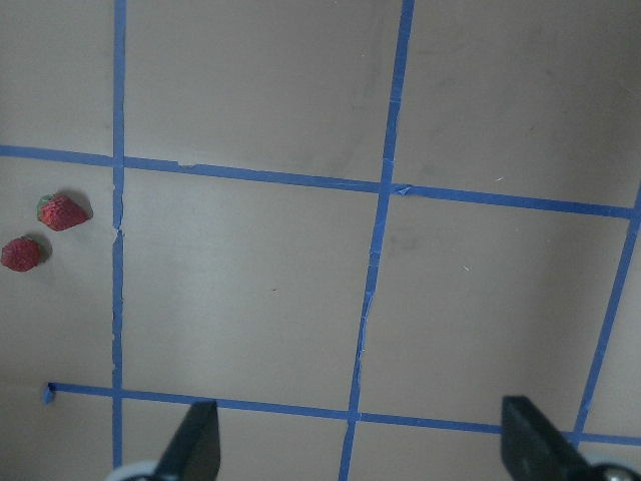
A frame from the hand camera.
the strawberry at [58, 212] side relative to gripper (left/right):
left
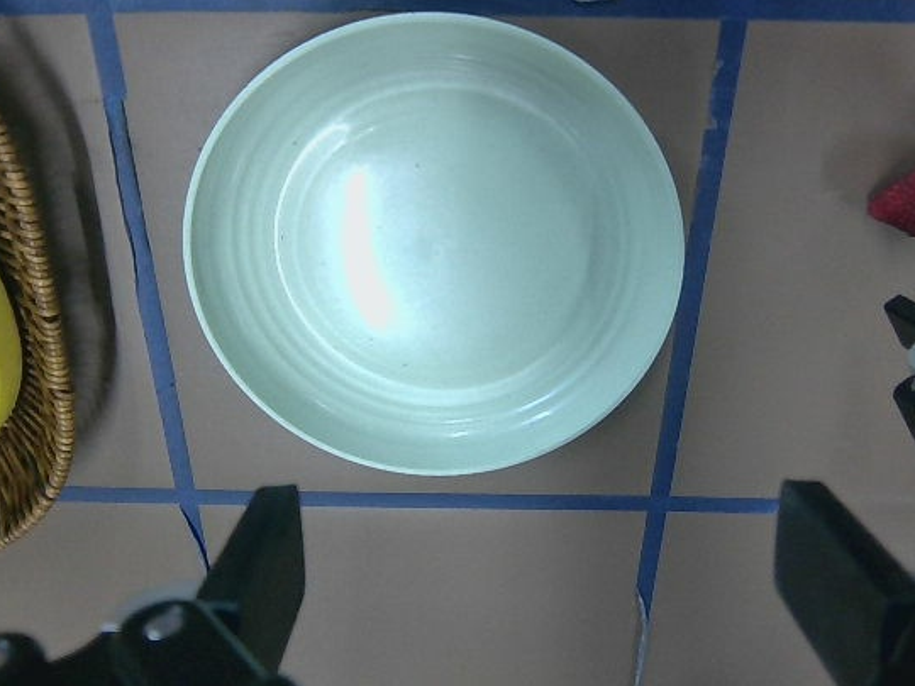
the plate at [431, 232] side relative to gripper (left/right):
left
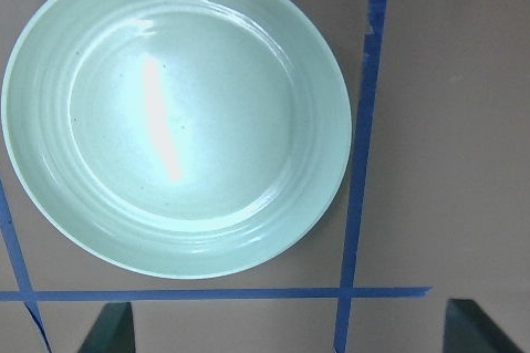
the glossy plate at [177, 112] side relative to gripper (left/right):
left
